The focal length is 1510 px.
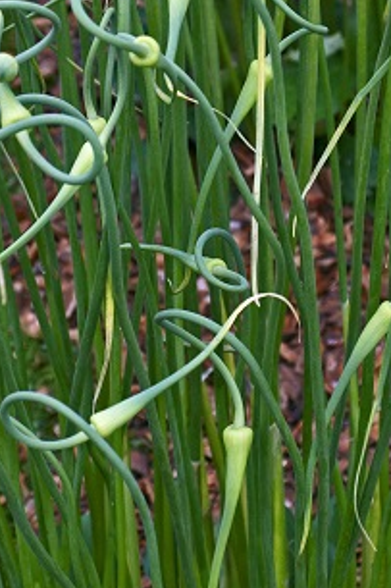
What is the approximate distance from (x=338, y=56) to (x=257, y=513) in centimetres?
151

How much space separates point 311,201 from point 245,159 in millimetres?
126

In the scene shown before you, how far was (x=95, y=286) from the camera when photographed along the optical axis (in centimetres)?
89

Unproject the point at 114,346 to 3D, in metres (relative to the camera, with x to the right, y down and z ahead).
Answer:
(-0.06, 0.04, 1.16)

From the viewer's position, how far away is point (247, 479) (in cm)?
118

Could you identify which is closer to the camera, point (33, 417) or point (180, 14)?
point (180, 14)

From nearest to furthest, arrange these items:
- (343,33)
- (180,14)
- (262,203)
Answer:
(180,14), (262,203), (343,33)

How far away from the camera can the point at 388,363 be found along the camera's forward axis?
103cm

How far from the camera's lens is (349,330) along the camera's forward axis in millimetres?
1183

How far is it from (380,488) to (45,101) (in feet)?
2.07

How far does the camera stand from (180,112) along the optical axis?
1.01 metres

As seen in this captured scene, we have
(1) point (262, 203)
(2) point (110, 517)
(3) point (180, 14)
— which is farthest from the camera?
(2) point (110, 517)

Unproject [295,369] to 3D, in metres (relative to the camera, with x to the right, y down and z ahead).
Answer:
(0.14, 0.11, 2.16)

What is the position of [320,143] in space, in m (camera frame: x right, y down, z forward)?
(0.20, -0.24, 2.41)

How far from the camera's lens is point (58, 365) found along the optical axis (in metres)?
1.22

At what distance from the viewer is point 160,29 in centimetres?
101

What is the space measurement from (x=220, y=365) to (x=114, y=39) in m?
0.21

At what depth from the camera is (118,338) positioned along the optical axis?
1.29 meters

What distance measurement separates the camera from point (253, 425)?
1160 millimetres

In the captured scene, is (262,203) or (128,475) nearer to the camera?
(128,475)

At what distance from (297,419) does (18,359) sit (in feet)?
2.56

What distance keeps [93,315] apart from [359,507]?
1.07 feet

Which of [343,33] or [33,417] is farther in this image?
[343,33]
